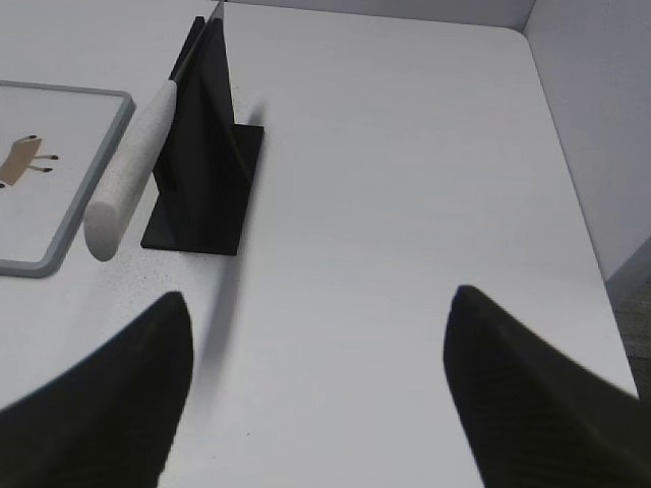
[request] Do you know how far the fingertips are from the handle? Report lengths in inches.
[reply] 7.4
[request] Does aligning the hand with the black stand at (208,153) involve moving right?
[reply] No
[request] Estimate how much forward motion is left before the fingertips come level with the black stand. Report lengths in inches.
[reply] 11.6
